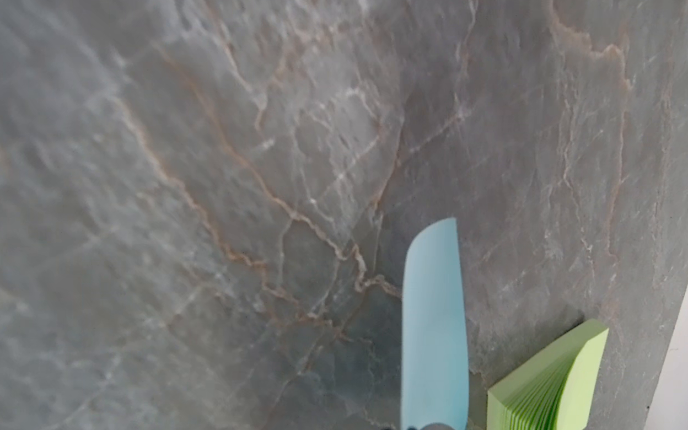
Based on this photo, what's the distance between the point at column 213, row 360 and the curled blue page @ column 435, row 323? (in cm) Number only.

7.2

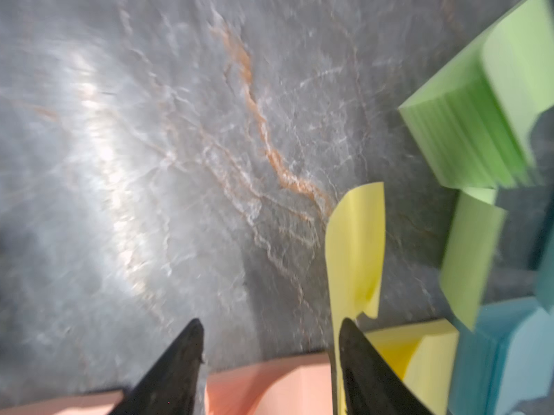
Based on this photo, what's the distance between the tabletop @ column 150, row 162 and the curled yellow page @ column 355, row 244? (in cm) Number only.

11.6

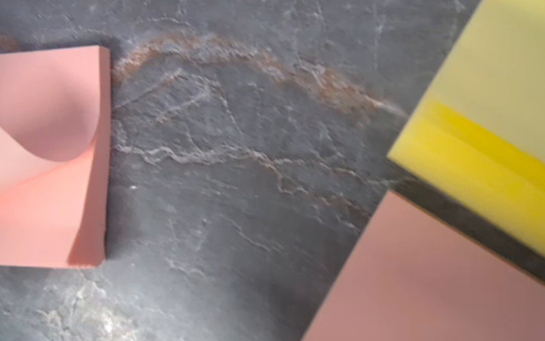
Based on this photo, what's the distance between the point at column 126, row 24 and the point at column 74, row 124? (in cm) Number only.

4.1

